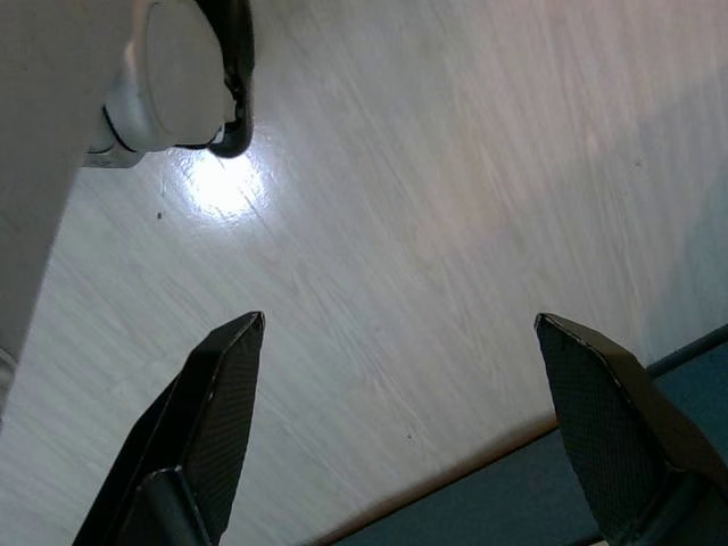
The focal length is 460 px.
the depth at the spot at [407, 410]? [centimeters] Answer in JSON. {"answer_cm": 77.4}
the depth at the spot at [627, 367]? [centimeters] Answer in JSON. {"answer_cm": 8.0}
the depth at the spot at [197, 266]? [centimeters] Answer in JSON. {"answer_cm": 63.3}
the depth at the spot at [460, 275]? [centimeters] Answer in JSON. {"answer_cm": 67.8}
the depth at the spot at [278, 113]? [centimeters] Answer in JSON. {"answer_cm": 55.7}
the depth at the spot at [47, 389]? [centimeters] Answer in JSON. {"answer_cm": 69.3}
